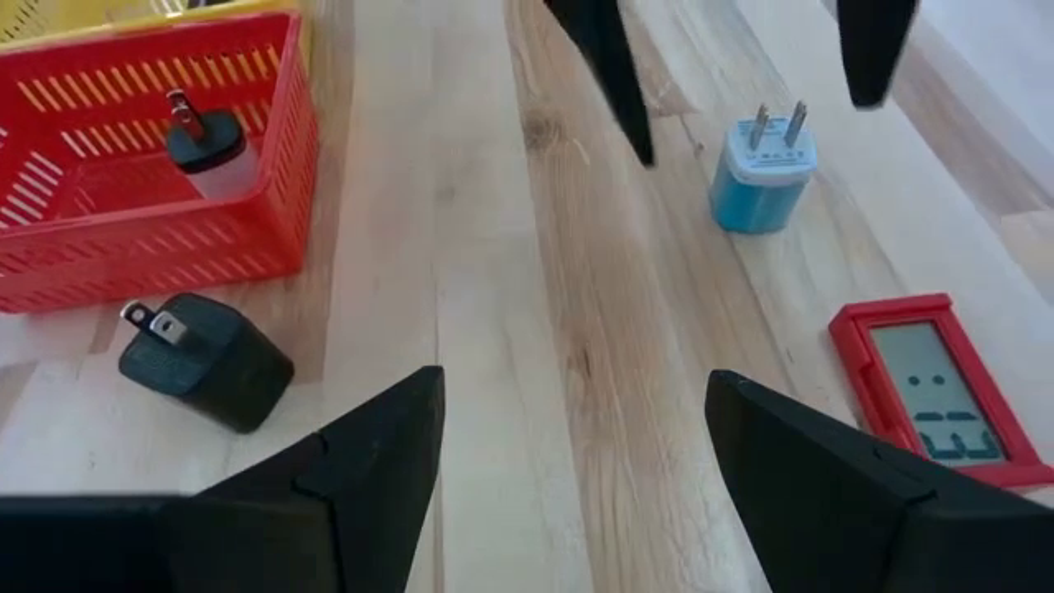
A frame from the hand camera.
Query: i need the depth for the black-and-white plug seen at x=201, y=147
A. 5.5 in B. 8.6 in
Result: B
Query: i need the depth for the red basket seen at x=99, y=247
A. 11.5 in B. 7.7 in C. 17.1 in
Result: B
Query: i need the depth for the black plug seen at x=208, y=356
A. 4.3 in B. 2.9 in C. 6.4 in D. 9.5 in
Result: C
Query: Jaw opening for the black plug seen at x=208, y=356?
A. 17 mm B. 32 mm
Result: B
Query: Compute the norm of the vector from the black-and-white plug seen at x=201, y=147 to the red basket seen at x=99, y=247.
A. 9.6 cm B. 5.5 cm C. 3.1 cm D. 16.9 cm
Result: B
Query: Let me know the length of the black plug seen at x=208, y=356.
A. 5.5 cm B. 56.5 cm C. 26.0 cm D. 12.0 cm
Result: A
